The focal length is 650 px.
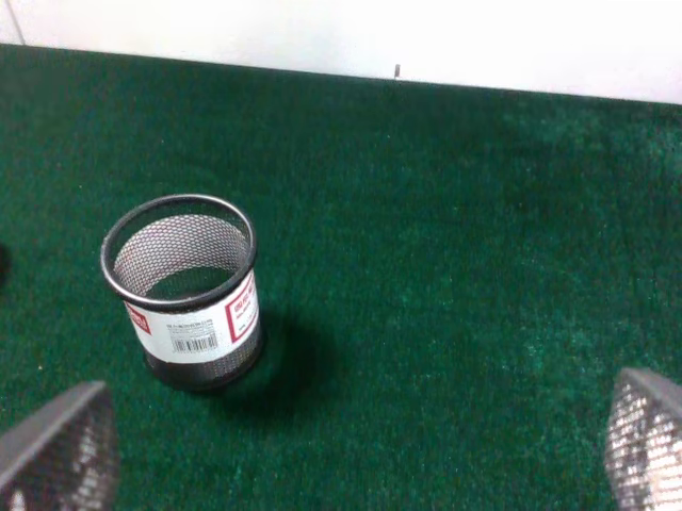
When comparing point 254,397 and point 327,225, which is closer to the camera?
point 254,397

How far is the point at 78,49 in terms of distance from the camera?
0.695 meters

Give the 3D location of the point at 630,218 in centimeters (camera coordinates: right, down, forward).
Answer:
(23.5, -3.1, 53.6)

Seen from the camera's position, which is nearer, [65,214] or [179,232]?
[179,232]

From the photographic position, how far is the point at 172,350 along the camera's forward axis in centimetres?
38.8

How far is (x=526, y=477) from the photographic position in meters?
0.388

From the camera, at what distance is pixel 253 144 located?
593mm

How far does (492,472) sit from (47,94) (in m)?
0.534

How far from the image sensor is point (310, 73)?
671mm

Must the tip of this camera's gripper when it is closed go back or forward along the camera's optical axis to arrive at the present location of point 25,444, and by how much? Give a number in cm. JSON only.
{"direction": "back", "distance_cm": 2.5}

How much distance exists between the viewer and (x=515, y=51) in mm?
633

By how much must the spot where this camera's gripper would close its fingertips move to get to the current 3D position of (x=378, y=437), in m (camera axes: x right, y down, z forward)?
(0.020, 0.082, 0.284)

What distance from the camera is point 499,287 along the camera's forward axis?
48.5 cm

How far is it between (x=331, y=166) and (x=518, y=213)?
0.165 meters

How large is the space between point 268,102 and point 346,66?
0.094 meters

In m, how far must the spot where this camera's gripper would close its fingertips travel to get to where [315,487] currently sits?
0.283

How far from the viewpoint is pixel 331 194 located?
0.551m

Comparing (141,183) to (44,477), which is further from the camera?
(141,183)

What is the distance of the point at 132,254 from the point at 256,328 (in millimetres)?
90

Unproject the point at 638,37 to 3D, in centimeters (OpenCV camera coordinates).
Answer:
(27.4, -20.3, 60.8)

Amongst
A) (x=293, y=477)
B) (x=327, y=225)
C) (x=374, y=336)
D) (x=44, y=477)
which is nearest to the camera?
(x=44, y=477)

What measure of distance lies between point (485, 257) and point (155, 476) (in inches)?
11.14

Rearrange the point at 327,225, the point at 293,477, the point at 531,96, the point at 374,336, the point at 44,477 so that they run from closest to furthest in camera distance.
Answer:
the point at 44,477 < the point at 293,477 < the point at 374,336 < the point at 327,225 < the point at 531,96

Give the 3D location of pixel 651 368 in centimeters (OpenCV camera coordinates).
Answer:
(20.7, 7.6, 44.0)

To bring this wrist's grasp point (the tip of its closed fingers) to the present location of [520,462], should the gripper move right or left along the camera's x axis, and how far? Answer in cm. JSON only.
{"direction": "right", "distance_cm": 10.4}

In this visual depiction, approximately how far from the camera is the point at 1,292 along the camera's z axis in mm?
474
